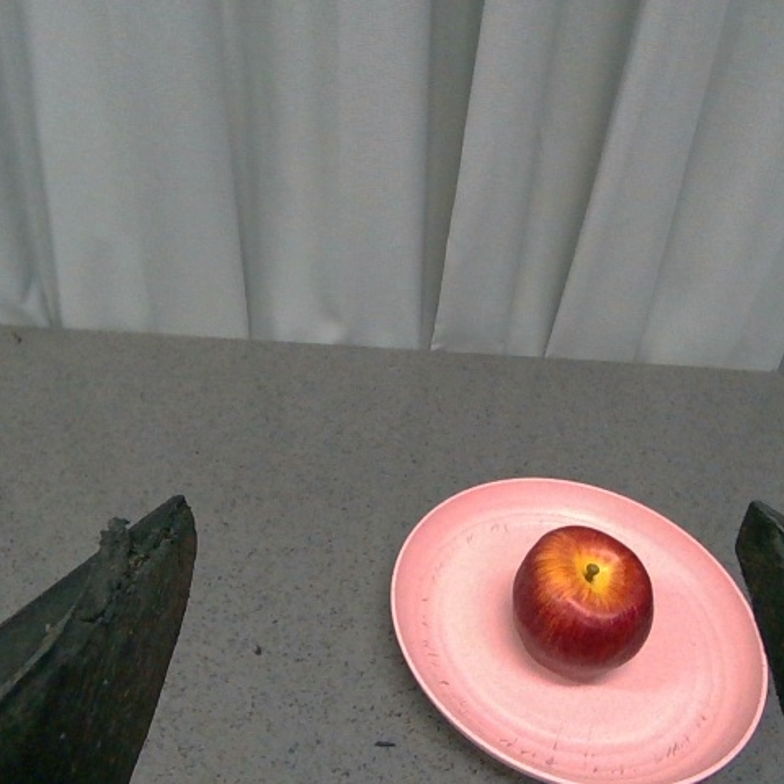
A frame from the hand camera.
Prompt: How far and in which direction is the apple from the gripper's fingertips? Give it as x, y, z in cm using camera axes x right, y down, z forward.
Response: (8.7, 8.5, 24.7)

